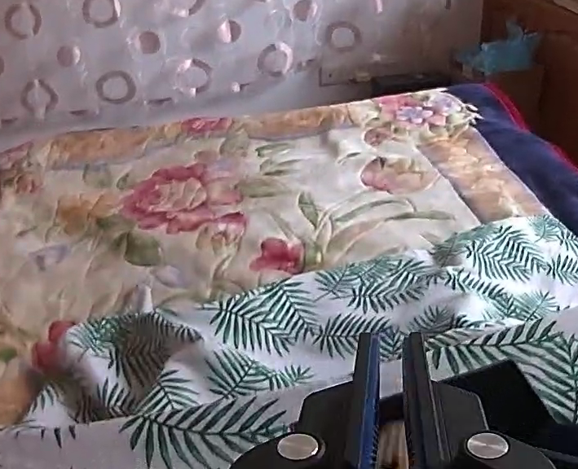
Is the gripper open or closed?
The gripper is slightly open, with a narrow gap between its two fingers.
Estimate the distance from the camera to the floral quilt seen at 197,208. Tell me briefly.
1017 mm or so.
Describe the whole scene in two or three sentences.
A bed stands beside a pale wall decorated with rings and dots. It is covered with a flowered quilt, and a white cloth with a leaf print lies across the nearer part. A gripper with two dark fingers reaches in from the bottom of the view, and some wooden furniture is at the upper right.
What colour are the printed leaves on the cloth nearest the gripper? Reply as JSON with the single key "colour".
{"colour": "green"}
